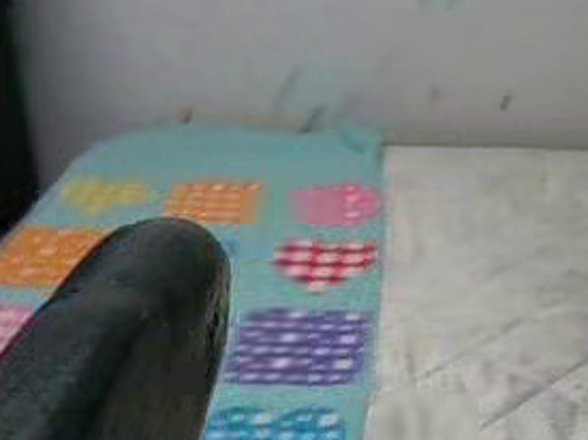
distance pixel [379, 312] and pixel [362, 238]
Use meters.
0.172
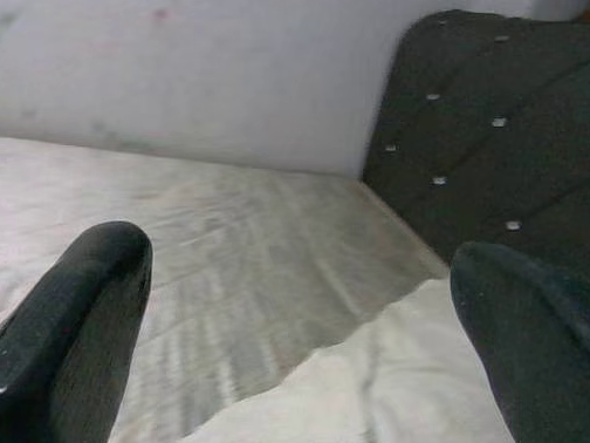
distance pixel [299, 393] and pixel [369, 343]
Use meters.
0.108
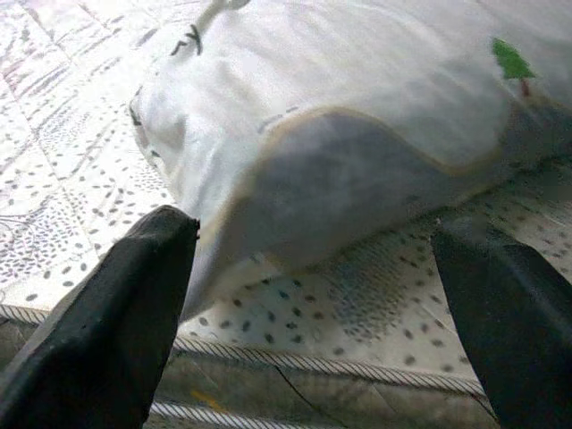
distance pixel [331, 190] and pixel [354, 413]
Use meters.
0.171
